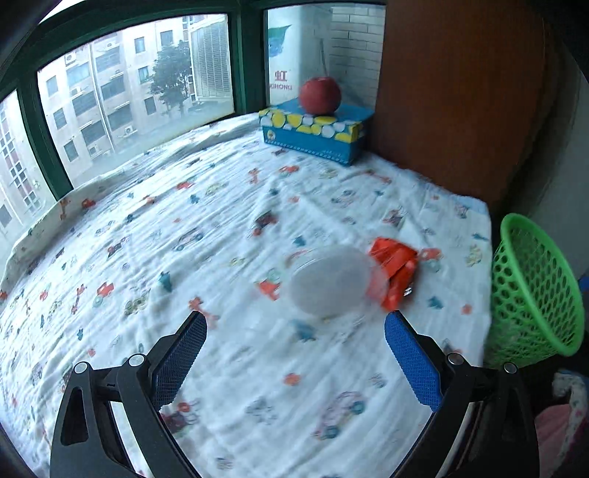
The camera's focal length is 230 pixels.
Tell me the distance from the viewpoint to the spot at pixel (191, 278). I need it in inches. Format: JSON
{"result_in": 9.9}
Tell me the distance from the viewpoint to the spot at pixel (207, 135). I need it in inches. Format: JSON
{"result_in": 20.0}
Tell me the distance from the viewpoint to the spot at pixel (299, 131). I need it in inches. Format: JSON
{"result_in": 16.1}
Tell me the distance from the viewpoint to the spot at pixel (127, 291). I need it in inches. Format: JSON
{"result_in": 9.3}
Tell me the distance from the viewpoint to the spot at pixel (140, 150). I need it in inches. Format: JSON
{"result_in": 18.1}
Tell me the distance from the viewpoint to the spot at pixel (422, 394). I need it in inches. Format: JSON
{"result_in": 2.4}
